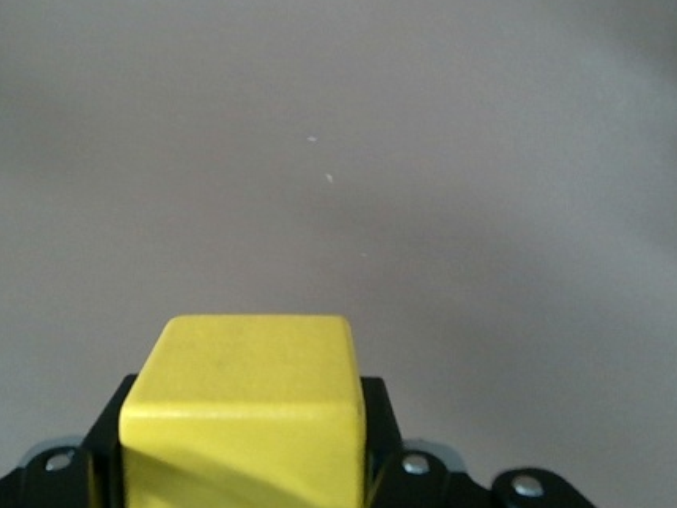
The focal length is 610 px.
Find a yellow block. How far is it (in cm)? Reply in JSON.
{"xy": [242, 421], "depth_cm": 11.7}
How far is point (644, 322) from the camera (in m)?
0.440
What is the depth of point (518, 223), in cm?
42.5
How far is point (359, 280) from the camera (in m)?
0.443
